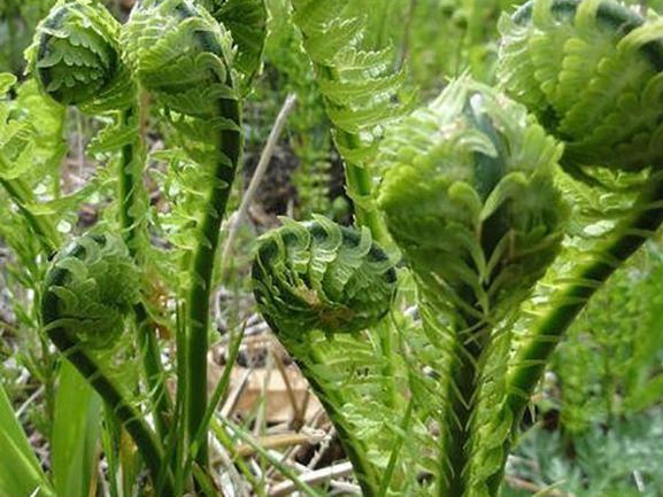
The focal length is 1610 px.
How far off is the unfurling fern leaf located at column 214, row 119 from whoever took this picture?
42.2 centimeters
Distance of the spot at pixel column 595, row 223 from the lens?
40.9 centimeters
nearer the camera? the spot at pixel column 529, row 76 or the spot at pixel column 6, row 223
the spot at pixel column 529, row 76
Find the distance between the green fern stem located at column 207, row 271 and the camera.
45.5 centimeters
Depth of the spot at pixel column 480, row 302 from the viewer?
37.4 centimeters
